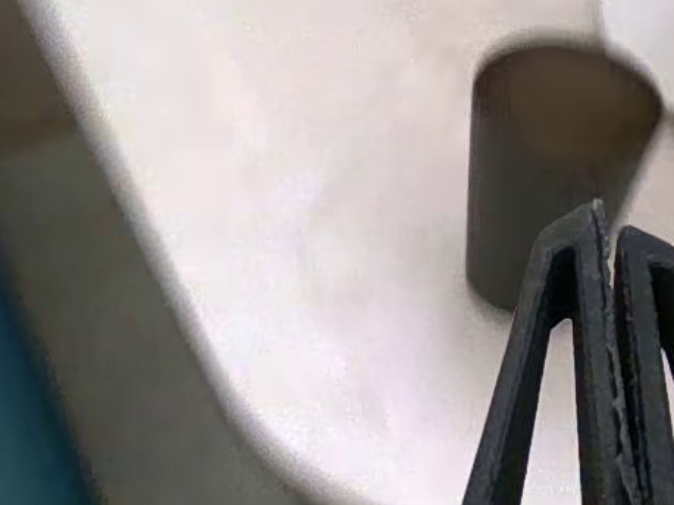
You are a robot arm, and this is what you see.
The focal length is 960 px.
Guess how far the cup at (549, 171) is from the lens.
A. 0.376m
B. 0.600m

A.

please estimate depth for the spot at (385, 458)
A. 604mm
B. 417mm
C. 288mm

B.

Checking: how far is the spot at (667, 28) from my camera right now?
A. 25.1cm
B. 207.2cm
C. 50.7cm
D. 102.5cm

C.

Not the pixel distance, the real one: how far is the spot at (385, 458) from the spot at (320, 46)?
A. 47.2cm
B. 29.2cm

B.

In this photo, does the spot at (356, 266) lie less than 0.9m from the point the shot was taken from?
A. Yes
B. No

A.

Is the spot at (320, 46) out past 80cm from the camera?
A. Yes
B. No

B.

